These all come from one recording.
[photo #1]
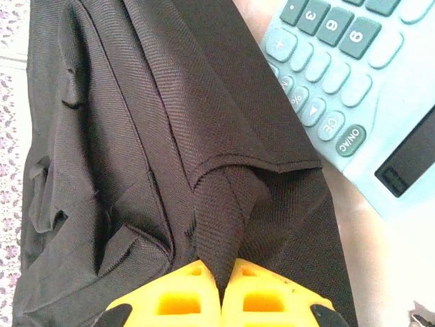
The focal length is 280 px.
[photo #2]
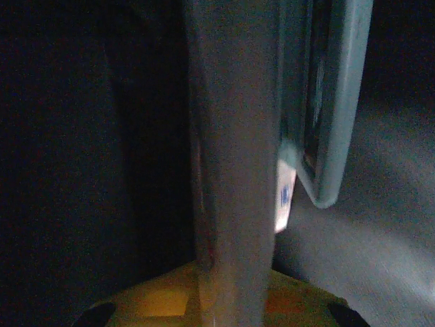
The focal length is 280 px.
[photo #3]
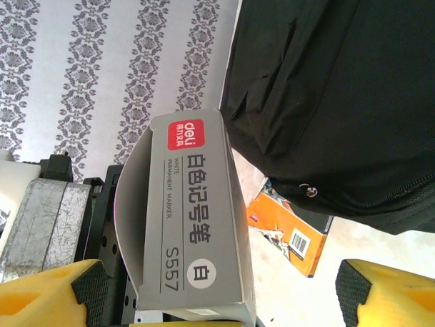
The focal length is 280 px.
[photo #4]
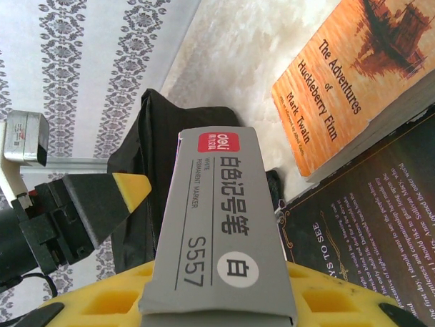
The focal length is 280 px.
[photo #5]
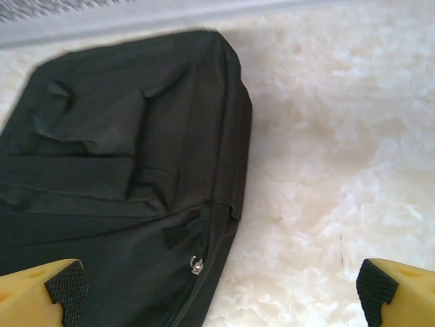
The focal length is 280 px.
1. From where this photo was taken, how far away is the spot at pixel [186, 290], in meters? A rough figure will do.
0.25
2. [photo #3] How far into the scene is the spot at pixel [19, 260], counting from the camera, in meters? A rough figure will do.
0.09
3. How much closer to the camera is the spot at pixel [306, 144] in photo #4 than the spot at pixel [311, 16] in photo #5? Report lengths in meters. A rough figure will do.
0.21
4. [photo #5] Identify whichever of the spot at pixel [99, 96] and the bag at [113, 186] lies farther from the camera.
spot at pixel [99, 96]
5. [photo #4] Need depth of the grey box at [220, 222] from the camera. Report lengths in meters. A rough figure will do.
0.08
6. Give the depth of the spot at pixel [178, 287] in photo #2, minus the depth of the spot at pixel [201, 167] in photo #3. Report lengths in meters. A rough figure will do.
-0.04
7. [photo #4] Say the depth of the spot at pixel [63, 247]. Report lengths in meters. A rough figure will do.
0.21
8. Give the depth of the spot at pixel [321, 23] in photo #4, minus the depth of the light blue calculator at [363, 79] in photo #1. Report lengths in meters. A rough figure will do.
0.11
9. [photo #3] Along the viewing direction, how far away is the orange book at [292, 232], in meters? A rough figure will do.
0.41
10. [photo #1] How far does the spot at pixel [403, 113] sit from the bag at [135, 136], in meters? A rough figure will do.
0.13
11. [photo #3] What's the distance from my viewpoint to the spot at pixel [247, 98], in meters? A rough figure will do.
0.37
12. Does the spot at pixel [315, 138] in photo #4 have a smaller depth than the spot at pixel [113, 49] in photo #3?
Yes.
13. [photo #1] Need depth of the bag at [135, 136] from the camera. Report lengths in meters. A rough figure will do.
0.15
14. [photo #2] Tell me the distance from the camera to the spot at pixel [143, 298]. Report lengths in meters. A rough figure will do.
0.07
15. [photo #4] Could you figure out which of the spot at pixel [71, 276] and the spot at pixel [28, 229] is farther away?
spot at pixel [71, 276]
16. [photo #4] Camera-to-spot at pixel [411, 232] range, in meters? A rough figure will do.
0.17
